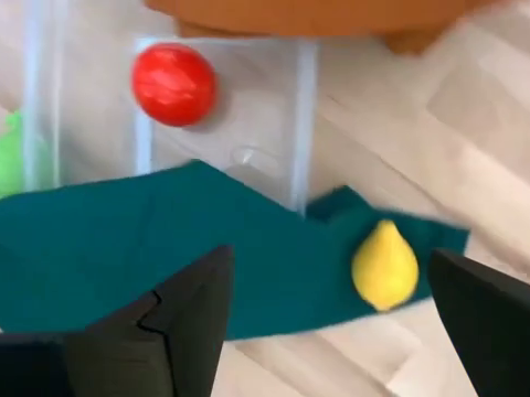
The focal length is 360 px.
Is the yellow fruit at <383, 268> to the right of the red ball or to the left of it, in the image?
Right
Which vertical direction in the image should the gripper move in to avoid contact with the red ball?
Down
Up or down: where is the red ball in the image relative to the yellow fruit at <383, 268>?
Up
